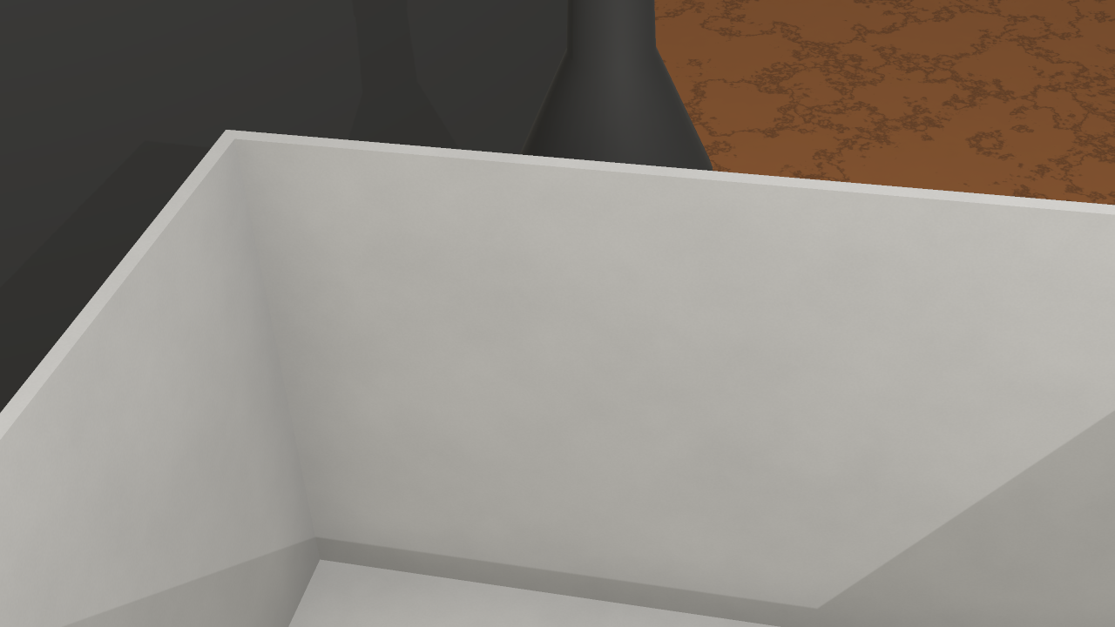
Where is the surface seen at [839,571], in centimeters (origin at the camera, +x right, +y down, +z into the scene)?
(11.3, 10.3, 55.1)

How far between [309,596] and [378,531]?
0.138 ft

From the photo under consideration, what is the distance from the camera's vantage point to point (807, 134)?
2.492 meters

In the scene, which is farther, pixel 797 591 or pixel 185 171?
pixel 185 171

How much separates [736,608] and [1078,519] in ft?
0.474

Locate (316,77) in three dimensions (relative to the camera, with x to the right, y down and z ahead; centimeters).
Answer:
(-15.4, -15.1, 88.2)

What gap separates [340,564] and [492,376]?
0.470 feet

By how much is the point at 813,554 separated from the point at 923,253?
0.151m

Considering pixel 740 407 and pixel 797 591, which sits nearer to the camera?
pixel 740 407

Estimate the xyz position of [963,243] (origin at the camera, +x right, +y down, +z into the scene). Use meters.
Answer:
(0.132, -0.023, 0.447)

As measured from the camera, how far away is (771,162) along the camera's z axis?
95.28 inches

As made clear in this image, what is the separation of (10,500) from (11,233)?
19.92 inches

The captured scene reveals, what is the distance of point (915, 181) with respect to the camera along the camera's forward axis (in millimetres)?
2356

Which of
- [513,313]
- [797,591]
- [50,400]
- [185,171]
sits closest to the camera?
[50,400]

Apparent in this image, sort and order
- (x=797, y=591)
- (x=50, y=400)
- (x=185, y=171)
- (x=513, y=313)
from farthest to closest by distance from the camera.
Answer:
1. (x=185, y=171)
2. (x=797, y=591)
3. (x=513, y=313)
4. (x=50, y=400)

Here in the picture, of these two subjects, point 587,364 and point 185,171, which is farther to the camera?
point 185,171

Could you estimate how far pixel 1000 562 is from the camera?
52.9 centimetres

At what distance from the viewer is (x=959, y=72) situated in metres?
2.657

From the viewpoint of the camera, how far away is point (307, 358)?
54.2cm

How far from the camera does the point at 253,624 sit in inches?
21.58

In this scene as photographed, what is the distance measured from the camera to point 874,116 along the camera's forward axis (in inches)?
99.82

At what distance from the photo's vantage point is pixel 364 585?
0.604 m

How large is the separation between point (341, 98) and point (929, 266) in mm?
532
